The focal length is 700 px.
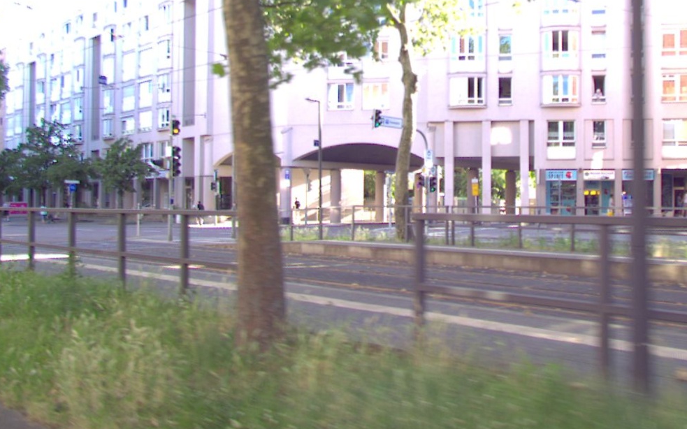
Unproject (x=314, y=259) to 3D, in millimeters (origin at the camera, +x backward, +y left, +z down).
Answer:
(-18261, 681, 1120)

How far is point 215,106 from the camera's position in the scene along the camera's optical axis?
54.5 meters

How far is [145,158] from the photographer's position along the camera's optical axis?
6307 centimetres

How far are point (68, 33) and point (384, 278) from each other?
72346mm

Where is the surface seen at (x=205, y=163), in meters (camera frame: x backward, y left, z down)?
(-54.72, 10.16, -3.84)

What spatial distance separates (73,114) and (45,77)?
10347 mm

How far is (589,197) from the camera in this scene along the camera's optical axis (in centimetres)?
4587

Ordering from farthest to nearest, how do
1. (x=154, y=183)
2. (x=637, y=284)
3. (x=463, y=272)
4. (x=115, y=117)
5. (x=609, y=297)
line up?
(x=115, y=117) → (x=154, y=183) → (x=463, y=272) → (x=637, y=284) → (x=609, y=297)

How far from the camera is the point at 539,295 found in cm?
1029

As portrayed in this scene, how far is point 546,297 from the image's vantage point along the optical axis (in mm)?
10054

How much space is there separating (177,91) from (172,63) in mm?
2398

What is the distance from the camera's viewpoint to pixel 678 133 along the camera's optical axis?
39.7m

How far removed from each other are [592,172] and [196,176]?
2995cm

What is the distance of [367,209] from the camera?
219 feet

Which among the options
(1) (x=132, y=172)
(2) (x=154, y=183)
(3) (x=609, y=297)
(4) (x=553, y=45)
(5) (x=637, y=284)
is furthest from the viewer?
(2) (x=154, y=183)

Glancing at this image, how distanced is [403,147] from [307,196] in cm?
3998

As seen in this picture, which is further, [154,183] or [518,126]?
[154,183]

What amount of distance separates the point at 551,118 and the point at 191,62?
30.5m

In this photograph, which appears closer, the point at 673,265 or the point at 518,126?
the point at 673,265

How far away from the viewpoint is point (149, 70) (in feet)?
204

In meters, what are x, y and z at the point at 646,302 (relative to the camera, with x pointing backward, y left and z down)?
(-9.41, -4.27, 1.23)

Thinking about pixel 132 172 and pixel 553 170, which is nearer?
pixel 553 170

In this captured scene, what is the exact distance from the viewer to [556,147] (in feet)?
137
